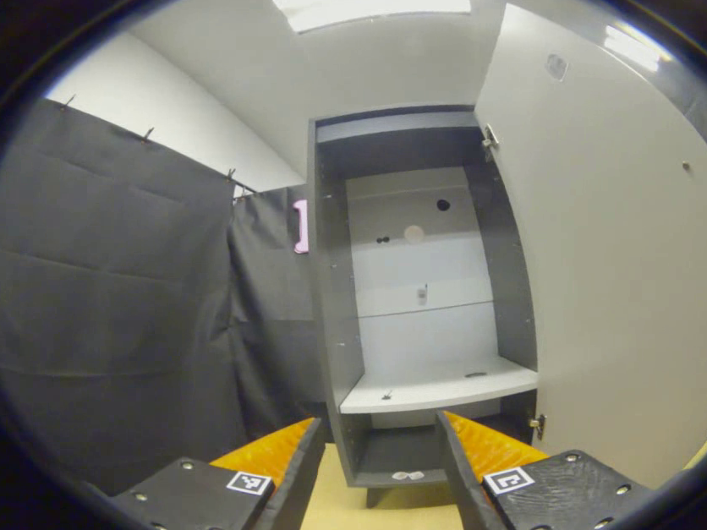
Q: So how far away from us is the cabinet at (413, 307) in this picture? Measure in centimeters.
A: 66.9 centimeters.
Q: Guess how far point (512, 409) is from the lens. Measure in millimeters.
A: Looks like 483 millimeters.
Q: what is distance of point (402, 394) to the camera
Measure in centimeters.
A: Somewhere near 42.6 centimeters.
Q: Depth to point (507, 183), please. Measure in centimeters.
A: It's 44.0 centimeters away.
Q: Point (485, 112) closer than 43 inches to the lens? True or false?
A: true
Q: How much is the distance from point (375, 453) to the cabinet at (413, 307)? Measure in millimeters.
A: Close to 433 millimeters.
